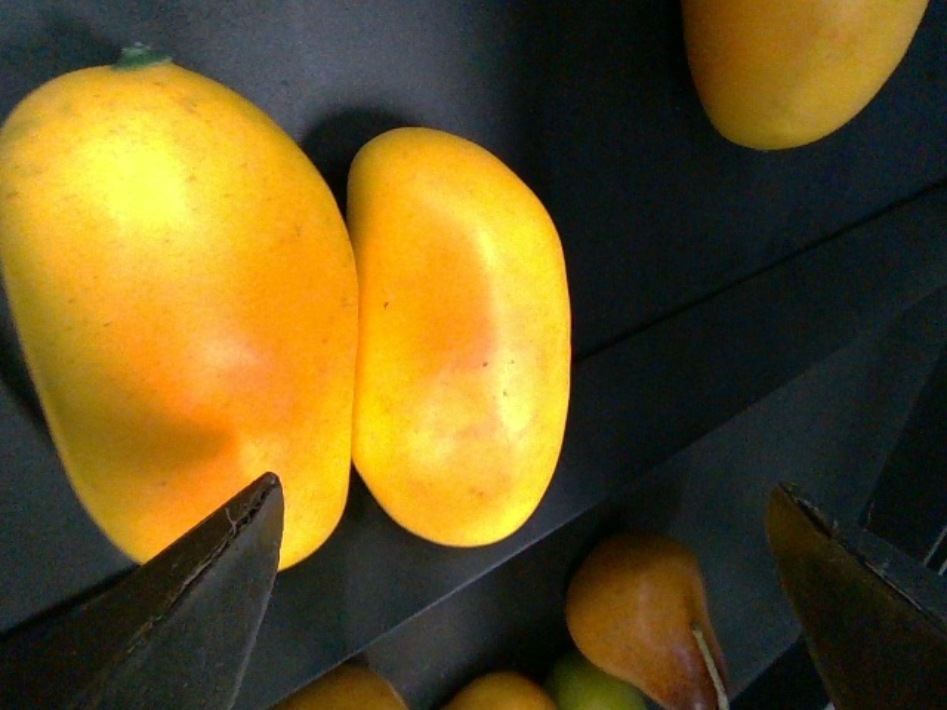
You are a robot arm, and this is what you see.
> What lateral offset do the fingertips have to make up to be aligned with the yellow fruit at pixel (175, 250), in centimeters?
5.5 centimeters left.
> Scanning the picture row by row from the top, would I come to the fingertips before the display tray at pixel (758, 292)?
No.
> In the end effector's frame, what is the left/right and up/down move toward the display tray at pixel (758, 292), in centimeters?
12.2 centimeters right; 3.8 centimeters down.
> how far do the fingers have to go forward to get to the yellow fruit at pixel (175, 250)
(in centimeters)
1.3 centimeters.
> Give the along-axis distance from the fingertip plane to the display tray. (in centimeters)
17.5 centimeters.
